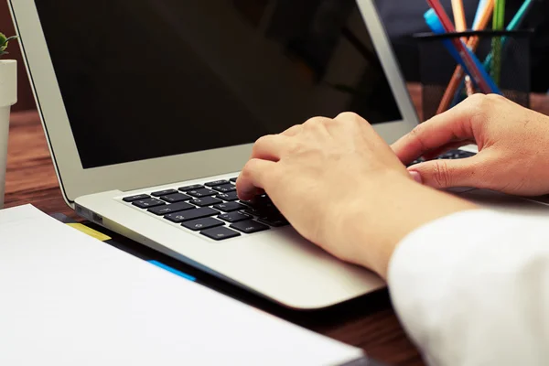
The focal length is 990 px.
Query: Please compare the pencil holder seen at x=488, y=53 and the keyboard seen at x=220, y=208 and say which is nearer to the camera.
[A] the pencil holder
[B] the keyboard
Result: B
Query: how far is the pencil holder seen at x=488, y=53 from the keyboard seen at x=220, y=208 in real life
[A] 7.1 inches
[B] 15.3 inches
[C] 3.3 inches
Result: B
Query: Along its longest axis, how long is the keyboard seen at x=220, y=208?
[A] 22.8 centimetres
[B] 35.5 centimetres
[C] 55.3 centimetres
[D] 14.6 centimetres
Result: A
